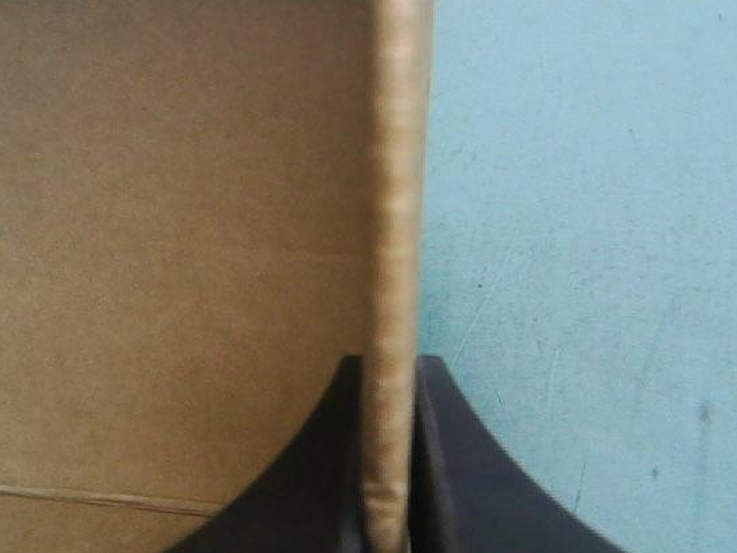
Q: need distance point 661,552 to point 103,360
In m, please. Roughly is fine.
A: Straight line: 0.26m.
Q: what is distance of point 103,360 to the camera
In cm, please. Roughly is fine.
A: Roughly 19cm from the viewpoint.
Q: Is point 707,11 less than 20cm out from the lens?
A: no
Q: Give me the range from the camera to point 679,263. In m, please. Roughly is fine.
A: That's 0.33m.
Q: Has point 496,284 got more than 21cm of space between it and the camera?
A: yes
